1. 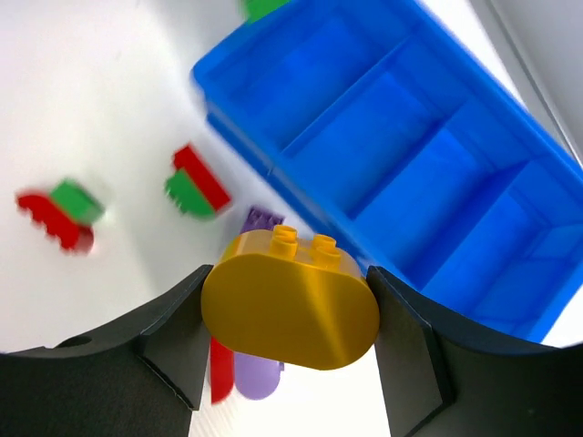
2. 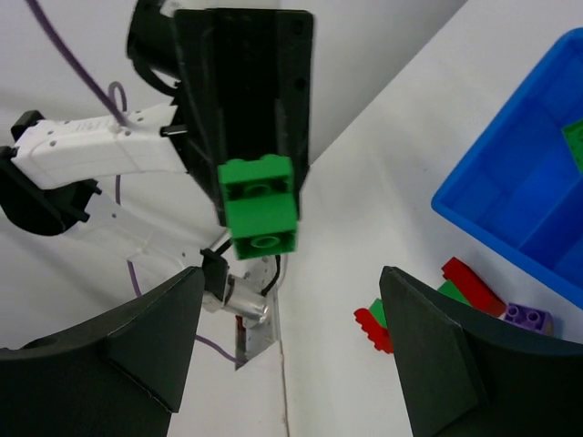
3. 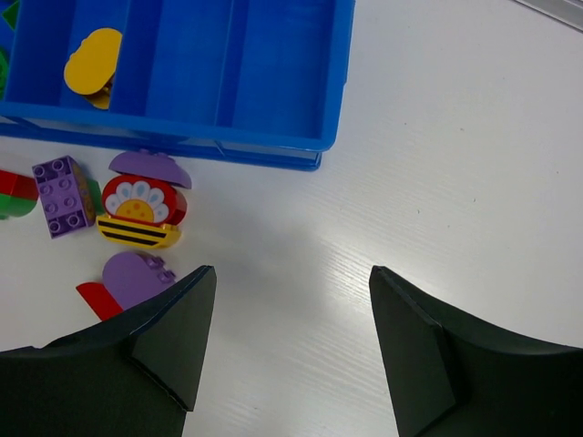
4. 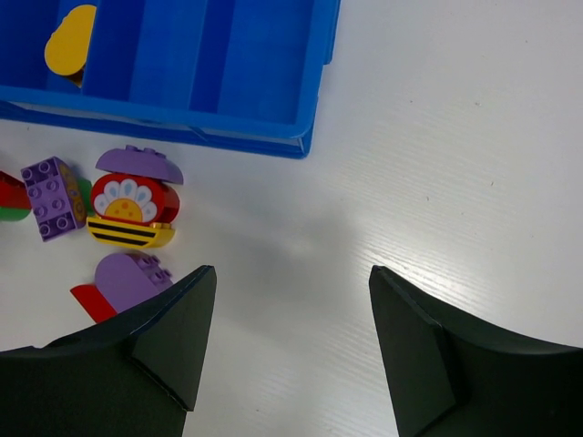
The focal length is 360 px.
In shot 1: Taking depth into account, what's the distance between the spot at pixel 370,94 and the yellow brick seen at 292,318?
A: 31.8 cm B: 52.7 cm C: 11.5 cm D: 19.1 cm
A
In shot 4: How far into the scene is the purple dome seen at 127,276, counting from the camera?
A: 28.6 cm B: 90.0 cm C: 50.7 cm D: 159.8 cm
A
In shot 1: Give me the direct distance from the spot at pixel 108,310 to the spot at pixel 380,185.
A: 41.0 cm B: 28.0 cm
B
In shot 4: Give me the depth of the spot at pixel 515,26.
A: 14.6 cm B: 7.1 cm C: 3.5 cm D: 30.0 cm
D
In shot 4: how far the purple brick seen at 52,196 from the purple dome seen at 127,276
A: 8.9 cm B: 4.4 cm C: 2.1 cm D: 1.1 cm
A
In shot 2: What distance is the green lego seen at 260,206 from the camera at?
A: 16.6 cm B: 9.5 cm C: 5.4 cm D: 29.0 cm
A
